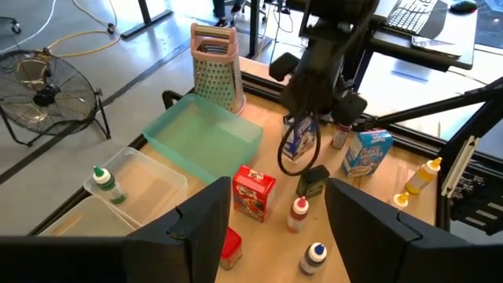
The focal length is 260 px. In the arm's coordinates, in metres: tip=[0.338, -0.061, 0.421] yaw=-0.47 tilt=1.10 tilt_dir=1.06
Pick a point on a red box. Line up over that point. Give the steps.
Red box: pixel (254, 185)
Where the gripper would land: below the picture
Error right in the picture ≈ 0.014 m
Error up in the picture ≈ 0.202 m
Picture right, in the arm's axes = (cos(yaw), sin(yaw)) = (cos(-0.47), sin(-0.47)) = (0.892, -0.453)
Picture up, in the arm's axes = (-sin(yaw), cos(yaw)) = (0.453, 0.892)
Move = error right · picture right + error up · picture up = 0.014 · (0.892, -0.453) + 0.202 · (0.453, 0.892) = (0.104, 0.174) m
New position = tip + move = (0.338, -0.061) + (0.104, 0.174) = (0.442, 0.113) m
Length of the move = √(0.104² + 0.174²) = 0.203 m
Lined up already (within 0.02 m)? 0.203 ≥ 0.02, so no
